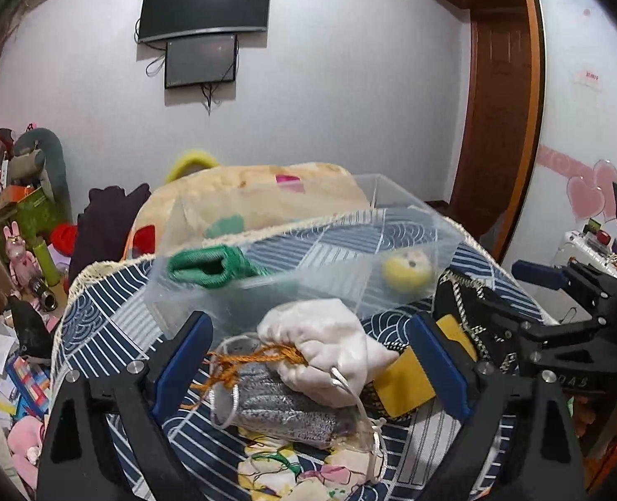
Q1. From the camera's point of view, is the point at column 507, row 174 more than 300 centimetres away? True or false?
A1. False.

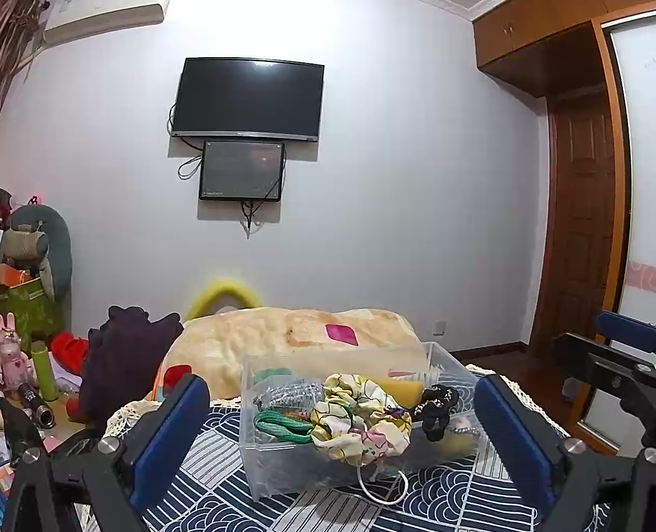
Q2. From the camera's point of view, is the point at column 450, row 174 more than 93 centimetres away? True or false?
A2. True.

